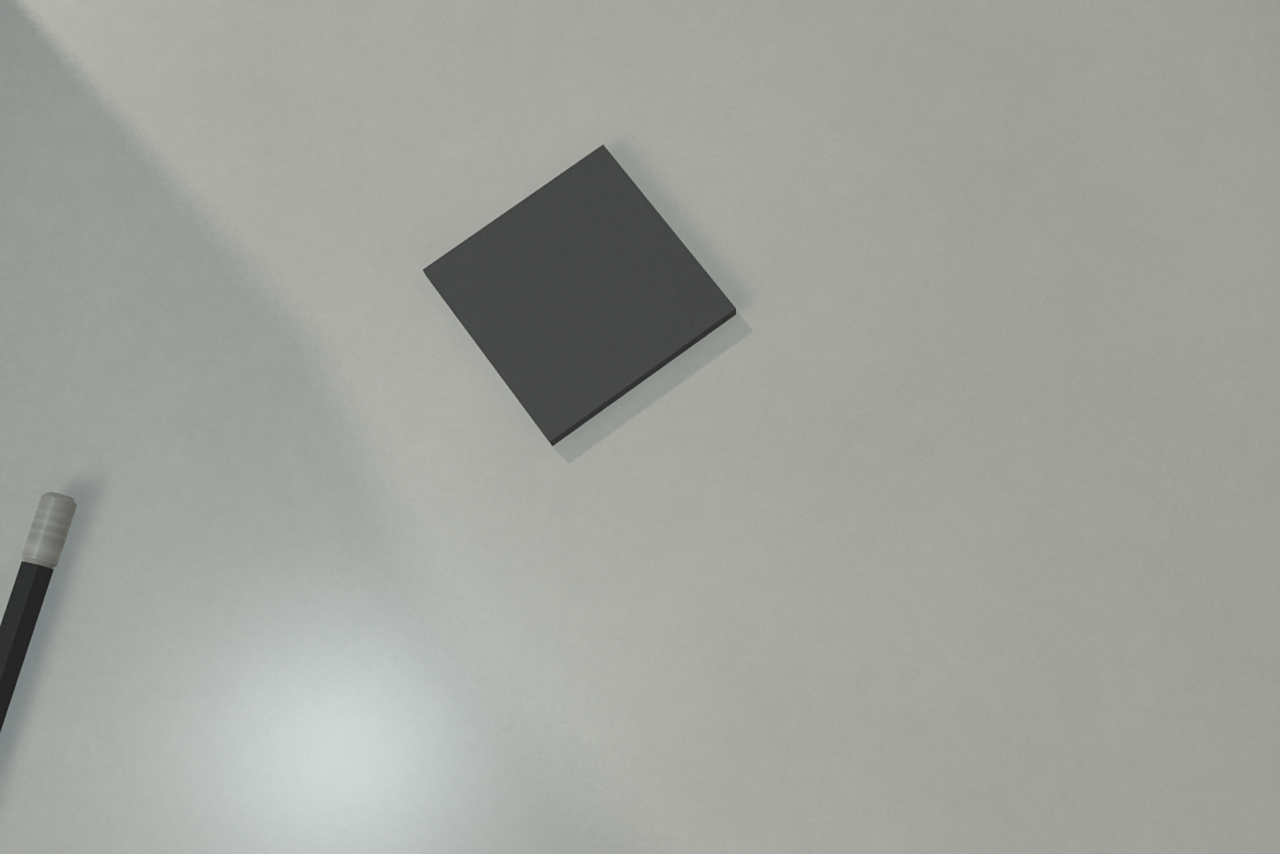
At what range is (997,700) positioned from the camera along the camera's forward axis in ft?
0.90

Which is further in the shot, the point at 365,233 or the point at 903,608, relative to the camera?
the point at 365,233

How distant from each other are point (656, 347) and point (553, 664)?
0.07 meters

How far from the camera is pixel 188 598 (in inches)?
11.48

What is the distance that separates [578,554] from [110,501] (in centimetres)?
9.8

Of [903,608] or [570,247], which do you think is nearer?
[903,608]

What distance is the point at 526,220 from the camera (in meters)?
0.30

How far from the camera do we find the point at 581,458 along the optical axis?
0.29 m

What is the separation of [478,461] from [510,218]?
0.05 m

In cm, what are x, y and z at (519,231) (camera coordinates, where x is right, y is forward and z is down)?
(-2.5, 30.4, -4.1)

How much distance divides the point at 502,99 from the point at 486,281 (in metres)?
0.04

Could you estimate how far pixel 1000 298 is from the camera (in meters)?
0.30

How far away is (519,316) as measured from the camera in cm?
29.9

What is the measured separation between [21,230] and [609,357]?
0.439 feet

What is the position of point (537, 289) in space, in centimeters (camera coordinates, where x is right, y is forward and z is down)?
(-2.1, 30.0, -2.8)

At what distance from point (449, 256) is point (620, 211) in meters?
0.04

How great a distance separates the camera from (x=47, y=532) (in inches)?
11.43

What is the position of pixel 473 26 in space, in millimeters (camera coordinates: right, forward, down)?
(-37, 322, -89)

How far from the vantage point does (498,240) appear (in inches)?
11.96

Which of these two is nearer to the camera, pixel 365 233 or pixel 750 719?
pixel 750 719

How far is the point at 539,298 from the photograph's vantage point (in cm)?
30.0
